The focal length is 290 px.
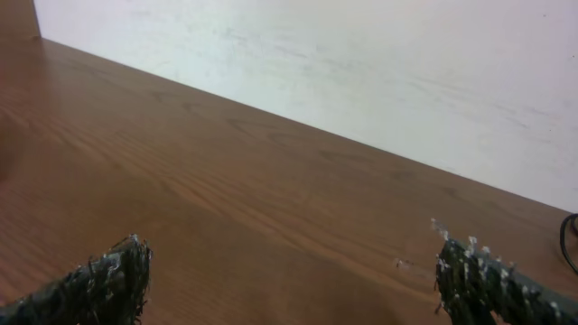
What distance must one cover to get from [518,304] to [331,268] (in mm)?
267

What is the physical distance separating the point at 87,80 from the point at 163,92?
16.2 cm

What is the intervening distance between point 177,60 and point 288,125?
1.073 ft

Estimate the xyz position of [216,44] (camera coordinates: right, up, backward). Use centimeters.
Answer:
(-15.5, 25.9, -64.9)

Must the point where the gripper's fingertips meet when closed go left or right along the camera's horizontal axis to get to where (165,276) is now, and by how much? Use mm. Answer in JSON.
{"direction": "left", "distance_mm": 112}

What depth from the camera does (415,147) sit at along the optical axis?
1.894 feet

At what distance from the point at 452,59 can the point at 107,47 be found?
0.819 m

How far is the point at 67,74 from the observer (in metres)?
0.642

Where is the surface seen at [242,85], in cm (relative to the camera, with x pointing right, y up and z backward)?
(-9.9, 17.2, -66.5)

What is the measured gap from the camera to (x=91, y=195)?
0.343m

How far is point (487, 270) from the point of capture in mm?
73

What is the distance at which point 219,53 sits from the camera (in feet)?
2.149

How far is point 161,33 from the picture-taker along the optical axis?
0.692m

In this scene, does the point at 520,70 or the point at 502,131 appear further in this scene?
the point at 502,131

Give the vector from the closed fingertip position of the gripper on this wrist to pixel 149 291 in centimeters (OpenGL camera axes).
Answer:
(-12.0, -8.0, -16.2)

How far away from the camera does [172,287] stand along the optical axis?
263 mm

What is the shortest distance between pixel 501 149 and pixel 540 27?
0.653 feet

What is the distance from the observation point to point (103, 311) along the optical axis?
7.8 cm

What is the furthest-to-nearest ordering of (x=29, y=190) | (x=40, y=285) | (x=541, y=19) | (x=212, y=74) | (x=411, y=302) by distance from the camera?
1. (x=212, y=74)
2. (x=541, y=19)
3. (x=29, y=190)
4. (x=411, y=302)
5. (x=40, y=285)

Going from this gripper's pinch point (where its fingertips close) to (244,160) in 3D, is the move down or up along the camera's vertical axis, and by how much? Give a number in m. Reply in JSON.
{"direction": "up", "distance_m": 0.036}

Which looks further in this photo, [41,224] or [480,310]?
[41,224]

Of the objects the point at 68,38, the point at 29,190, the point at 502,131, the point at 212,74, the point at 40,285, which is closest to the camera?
the point at 40,285

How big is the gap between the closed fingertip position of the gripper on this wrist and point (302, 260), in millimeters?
235

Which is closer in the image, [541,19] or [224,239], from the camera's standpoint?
[224,239]

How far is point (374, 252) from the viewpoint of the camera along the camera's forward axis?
34.7 cm

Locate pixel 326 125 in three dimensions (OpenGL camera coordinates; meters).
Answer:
(0.086, 0.076, -0.629)

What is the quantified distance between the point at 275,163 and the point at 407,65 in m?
0.299
